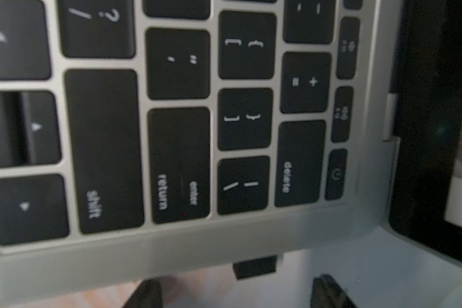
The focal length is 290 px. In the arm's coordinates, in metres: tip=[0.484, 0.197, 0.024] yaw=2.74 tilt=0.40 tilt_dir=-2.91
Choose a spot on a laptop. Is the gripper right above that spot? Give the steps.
Laptop: at (154, 65)
Spot straight below the gripper: (221, 266)
Gap right in the picture: about -0.021 m
Gap up in the picture: about 0.067 m
Picture right, in the arm's axes = (cos(yaw), sin(yaw)) = (cos(2.74), sin(2.74)) = (-0.920, 0.391)
Picture up, in the arm's axes = (-sin(yaw), cos(yaw)) = (-0.391, -0.920)
Move = gap right * picture right + gap up * picture up = -0.021 * (-0.920, 0.391) + 0.067 * (-0.391, -0.920) = (-0.007, -0.070) m
New position = tip + move = (0.484, 0.197) + (-0.007, -0.070) = (0.477, 0.127) m
Length of the move = sqrt((-0.007)^2 + (-0.070)^2) = 0.070 m
Lined up (within 0.02 m)? 0.070 >= 0.02, so no
